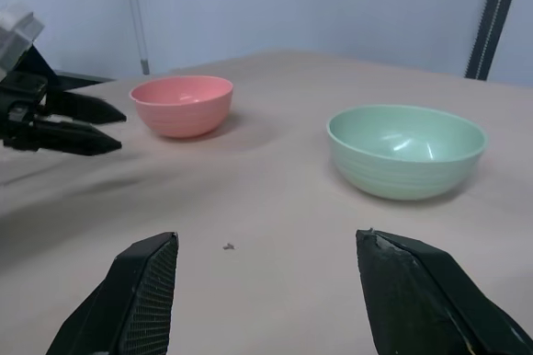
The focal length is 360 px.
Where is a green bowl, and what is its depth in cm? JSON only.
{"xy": [377, 139], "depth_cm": 36.5}
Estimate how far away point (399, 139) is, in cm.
36.6
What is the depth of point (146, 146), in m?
0.438
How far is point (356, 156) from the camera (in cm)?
27.9
